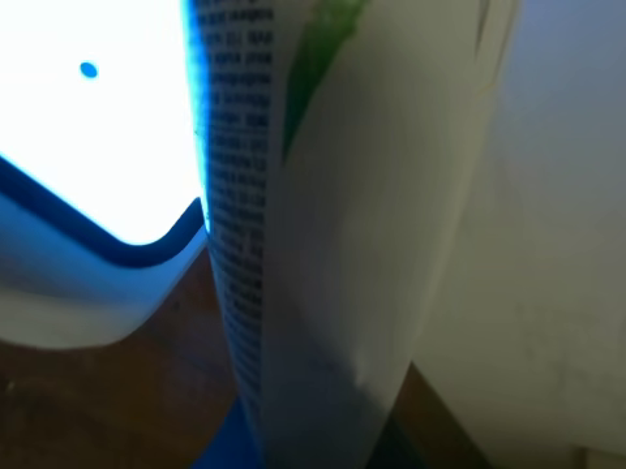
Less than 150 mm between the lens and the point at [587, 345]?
no
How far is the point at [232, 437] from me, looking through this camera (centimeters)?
roughly 6.5 cm
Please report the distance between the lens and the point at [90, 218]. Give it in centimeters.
roughly 9.9 cm
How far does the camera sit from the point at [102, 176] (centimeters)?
roughly 10.1 cm
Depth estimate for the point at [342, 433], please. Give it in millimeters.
roughly 64 mm
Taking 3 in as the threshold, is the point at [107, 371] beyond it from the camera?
yes
